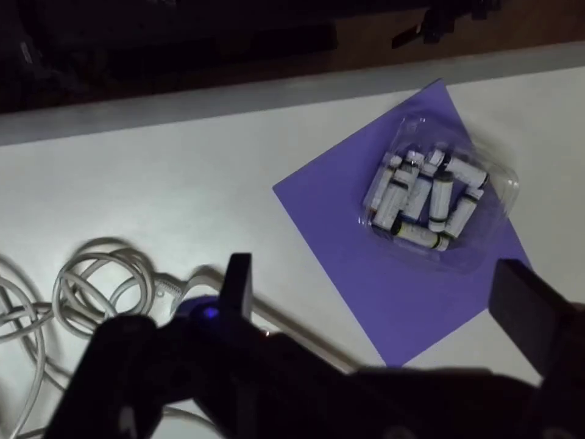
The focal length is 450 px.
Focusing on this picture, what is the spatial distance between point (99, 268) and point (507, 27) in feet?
4.429

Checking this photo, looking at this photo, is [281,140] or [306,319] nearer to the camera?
[281,140]

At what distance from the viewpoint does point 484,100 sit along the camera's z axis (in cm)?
59.6

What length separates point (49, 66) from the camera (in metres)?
0.459

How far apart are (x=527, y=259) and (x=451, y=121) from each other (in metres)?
0.244

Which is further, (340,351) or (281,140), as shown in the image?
(340,351)

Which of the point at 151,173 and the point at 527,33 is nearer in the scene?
the point at 151,173

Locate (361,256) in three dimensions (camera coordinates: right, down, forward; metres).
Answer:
(0.093, 0.050, 0.608)

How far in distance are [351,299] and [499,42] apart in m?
1.114

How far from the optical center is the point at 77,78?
513 mm

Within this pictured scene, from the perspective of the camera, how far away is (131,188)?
1.742 ft

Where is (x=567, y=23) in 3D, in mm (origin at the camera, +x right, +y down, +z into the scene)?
(843, -602, 1383)

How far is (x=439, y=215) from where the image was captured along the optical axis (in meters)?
0.575

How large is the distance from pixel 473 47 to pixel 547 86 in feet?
2.704

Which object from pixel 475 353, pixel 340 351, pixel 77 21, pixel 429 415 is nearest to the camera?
pixel 429 415

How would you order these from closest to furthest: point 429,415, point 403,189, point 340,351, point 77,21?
point 429,415
point 77,21
point 403,189
point 340,351

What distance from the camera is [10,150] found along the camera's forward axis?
1.631 feet

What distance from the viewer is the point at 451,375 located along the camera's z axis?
0.097 m

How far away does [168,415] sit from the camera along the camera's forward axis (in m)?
0.586

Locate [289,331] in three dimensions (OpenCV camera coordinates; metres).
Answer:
(-0.004, 0.152, 0.606)

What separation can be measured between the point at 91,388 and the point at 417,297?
0.601 metres

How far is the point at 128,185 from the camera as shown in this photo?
0.529 m

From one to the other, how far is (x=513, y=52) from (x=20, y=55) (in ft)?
1.939
